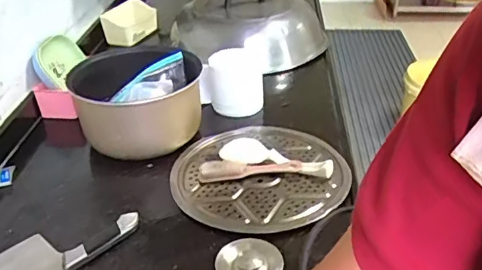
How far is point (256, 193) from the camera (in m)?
0.809
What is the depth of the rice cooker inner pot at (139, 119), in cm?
92.1
